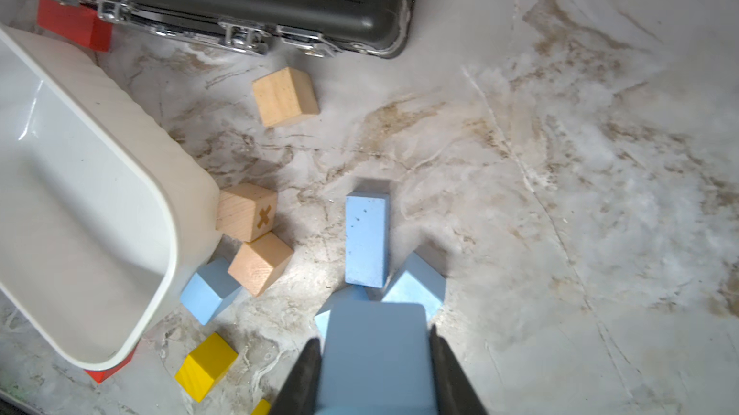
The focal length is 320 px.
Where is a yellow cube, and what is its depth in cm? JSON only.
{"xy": [206, 366], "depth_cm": 26.1}
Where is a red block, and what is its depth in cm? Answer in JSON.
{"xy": [69, 21], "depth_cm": 26.2}
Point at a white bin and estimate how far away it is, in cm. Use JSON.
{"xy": [66, 190], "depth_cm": 30.6}
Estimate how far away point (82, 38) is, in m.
0.262
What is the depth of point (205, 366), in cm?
26.0
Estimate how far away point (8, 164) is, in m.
0.309
